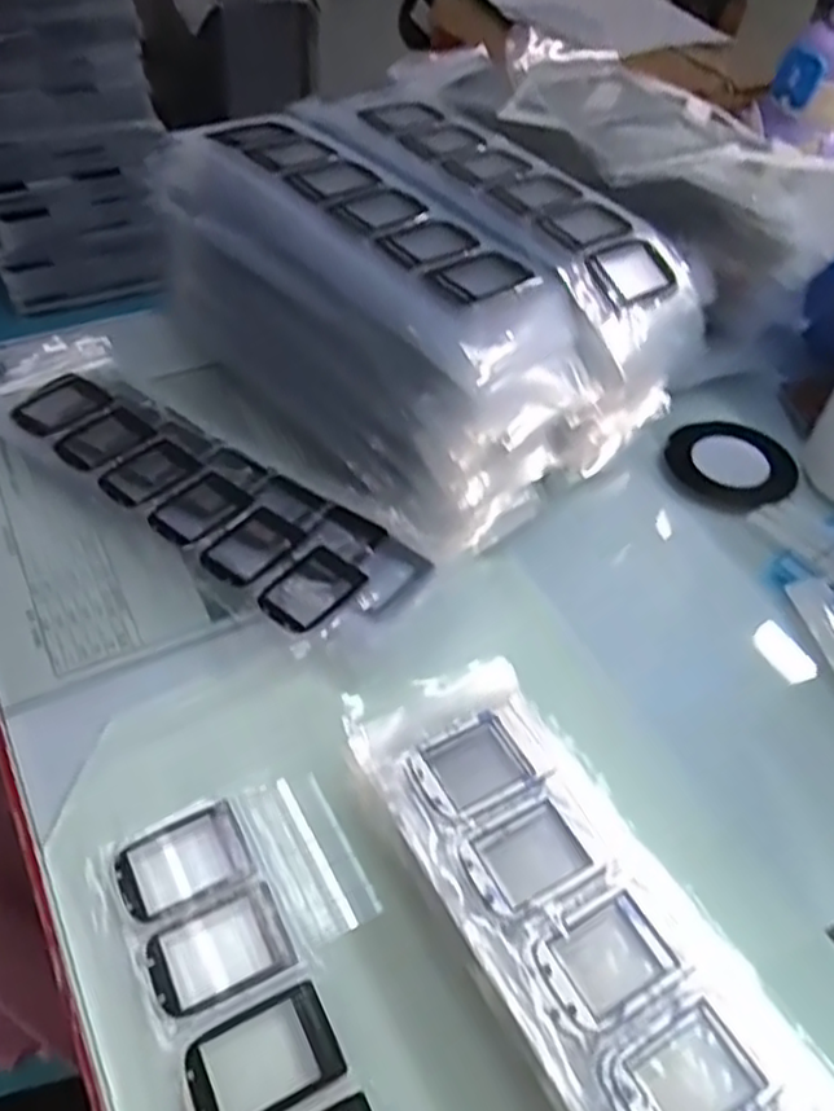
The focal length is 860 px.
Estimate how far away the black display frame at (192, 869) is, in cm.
34.8
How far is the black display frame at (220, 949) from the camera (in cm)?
32.5
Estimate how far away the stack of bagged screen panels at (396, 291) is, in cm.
53.0
